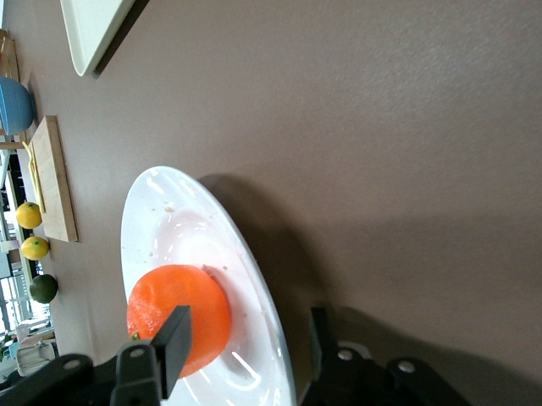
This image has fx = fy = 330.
Pushing it away from the image centre, which direction does the orange seen at (168, 287) go: right or left?

left

If the image is split into two equal columns numbered 0 and 1 from the right, which holds the orange seen at (168, 287), column 1 or column 0?

column 1

